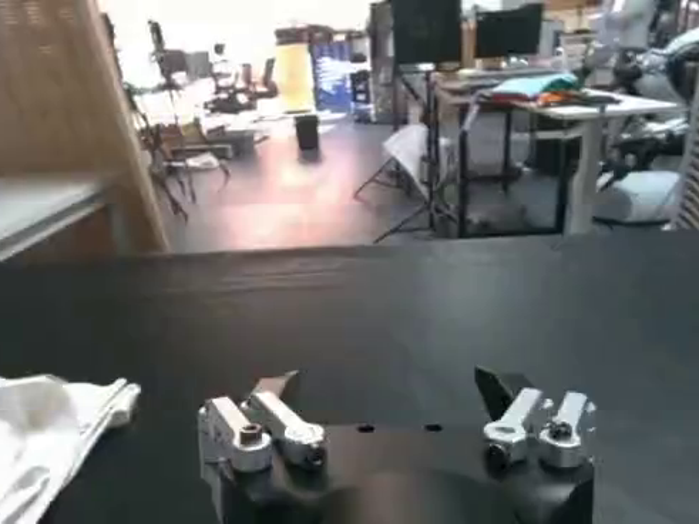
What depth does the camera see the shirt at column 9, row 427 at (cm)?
34.6 cm
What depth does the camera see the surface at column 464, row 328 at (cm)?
42.5 cm
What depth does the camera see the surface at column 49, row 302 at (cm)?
56.8 cm
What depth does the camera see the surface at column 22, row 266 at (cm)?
69.0 cm
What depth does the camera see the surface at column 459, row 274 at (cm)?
52.3 cm
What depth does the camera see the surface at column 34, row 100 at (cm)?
131.0 cm
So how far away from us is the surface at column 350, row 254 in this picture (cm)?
60.2 cm
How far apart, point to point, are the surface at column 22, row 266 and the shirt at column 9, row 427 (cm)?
42.8 cm
